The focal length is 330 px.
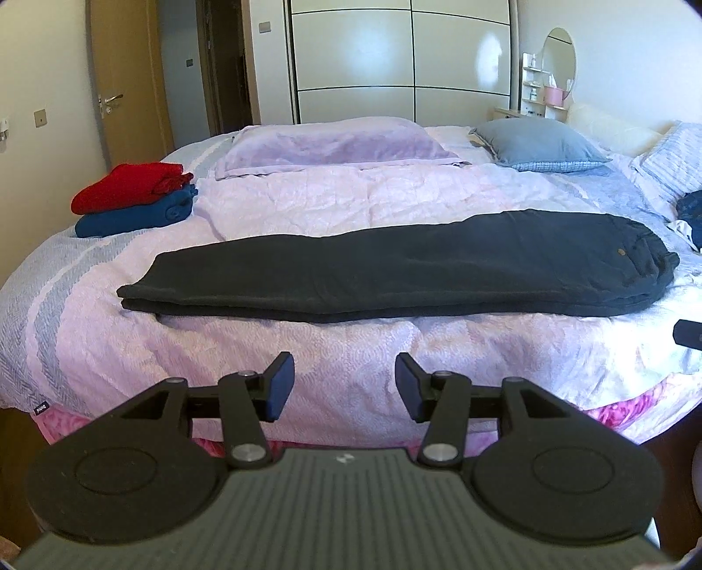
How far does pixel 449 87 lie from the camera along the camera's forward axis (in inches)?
82.59

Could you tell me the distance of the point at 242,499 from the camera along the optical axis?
4.7cm

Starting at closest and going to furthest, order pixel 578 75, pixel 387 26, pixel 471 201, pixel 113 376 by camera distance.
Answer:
pixel 113 376 < pixel 471 201 < pixel 578 75 < pixel 387 26

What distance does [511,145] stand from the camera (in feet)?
3.038

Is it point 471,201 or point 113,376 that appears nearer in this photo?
point 113,376

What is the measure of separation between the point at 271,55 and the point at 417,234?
7.336 ft

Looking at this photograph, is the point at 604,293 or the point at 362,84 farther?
the point at 362,84

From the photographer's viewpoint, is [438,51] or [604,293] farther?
[438,51]

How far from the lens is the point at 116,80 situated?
1.413 metres

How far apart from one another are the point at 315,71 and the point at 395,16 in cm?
75.1

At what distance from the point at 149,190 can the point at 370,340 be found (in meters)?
0.591

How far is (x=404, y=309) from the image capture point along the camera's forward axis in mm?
343

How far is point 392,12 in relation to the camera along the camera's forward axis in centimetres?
175.1

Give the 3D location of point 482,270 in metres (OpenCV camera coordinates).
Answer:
(0.169, -0.014, 0.385)

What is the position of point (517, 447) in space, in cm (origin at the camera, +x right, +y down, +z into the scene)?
(3.7, 3.6, 5.7)

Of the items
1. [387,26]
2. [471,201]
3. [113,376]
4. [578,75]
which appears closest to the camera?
[113,376]

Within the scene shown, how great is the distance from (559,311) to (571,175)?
0.844m

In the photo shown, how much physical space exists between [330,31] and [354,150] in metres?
1.694

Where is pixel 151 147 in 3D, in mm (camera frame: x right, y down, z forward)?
(-1446, -990, 1942)

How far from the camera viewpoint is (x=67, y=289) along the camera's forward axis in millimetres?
365

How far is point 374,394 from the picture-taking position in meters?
0.304

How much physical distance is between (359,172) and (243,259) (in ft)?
1.776

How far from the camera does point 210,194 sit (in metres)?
0.785
